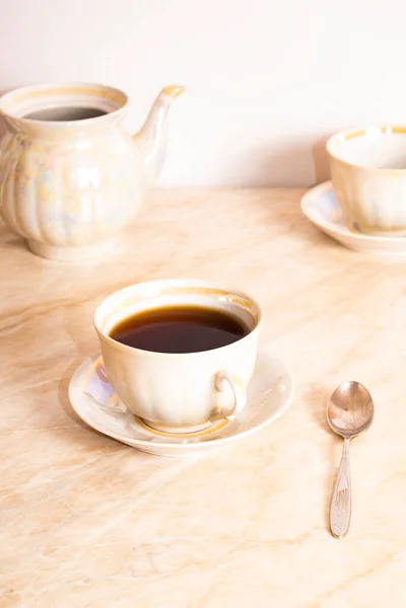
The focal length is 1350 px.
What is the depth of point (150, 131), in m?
1.12
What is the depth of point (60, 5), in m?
1.18
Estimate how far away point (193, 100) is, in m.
1.22
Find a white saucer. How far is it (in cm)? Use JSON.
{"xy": [166, 444], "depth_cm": 80.5}
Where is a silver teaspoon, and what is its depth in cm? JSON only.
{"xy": [347, 425], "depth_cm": 84.5}
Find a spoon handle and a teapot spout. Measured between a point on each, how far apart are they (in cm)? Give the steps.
Spoon handle: pixel (341, 497), depth ≈ 78.5 cm
Teapot spout: pixel (155, 135), depth ≈ 112.3 cm
Difference across the image ≈ 27.9 cm
Depth difference = 112.3 - 78.5 = 33.8 cm
Distance = √(difference across the image² + depth difference²) = √(27.9² + 33.8²) = 43.8 cm
